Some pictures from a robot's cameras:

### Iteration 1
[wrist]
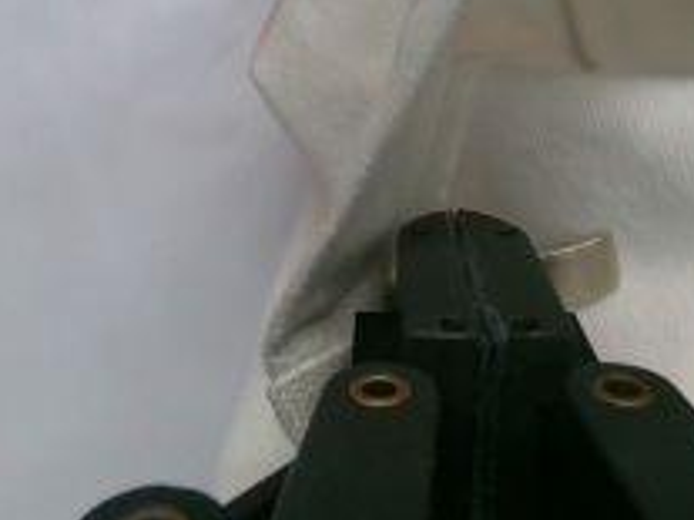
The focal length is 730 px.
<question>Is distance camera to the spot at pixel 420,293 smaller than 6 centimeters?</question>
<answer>No.</answer>
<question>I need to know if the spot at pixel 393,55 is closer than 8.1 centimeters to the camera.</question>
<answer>No.</answer>

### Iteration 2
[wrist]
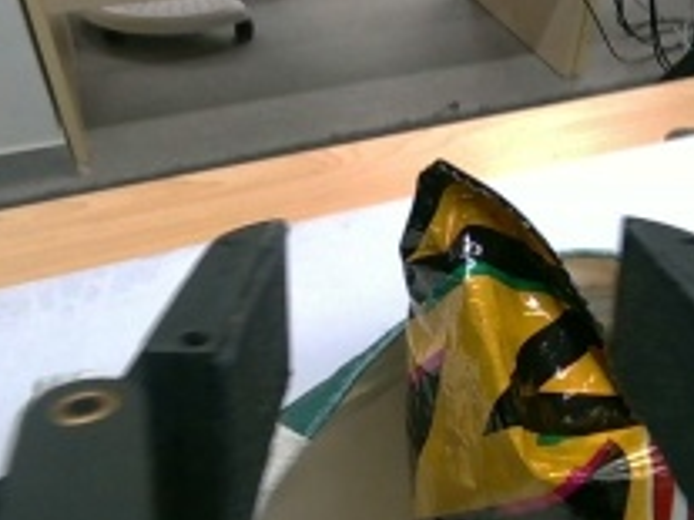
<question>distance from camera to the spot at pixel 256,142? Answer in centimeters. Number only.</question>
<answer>155.7</answer>
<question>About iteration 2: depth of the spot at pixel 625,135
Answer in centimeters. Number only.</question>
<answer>51.8</answer>
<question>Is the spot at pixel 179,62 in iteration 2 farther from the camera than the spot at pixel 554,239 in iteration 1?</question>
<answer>Yes.</answer>
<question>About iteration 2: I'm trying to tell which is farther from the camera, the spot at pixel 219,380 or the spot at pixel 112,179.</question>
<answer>spot at pixel 112,179</answer>
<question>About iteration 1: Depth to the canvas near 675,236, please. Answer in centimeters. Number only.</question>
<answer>11.6</answer>
